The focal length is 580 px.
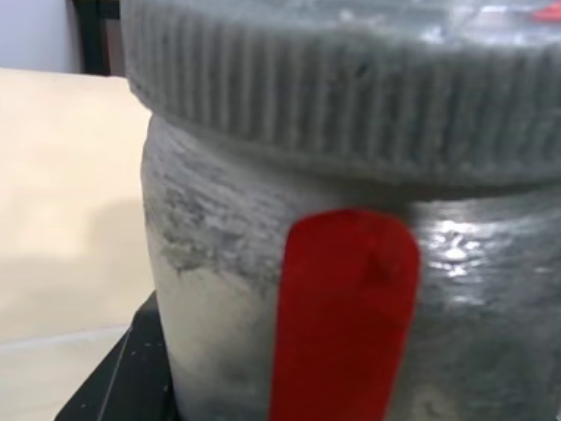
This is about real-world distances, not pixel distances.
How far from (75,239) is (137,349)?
33.1 centimetres

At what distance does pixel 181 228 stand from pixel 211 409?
1.9 centimetres

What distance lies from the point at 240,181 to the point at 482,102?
22 mm

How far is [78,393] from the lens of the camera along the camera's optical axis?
6.4 cm

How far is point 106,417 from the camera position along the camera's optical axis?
0.060 m

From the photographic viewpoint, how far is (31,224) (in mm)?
394

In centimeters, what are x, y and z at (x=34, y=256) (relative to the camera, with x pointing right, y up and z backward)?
(-15.2, -2.9, -35.9)

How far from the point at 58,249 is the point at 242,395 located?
34.0 cm

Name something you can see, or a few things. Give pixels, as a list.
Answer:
- lid (401, 41)

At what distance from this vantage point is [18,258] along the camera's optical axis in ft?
1.169

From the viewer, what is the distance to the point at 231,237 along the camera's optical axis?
0.056 meters

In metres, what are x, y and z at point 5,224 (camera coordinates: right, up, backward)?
(-0.186, -0.010, -0.392)

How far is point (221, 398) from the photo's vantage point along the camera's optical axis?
56mm

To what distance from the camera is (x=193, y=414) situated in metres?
0.060

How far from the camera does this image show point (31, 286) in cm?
33.1
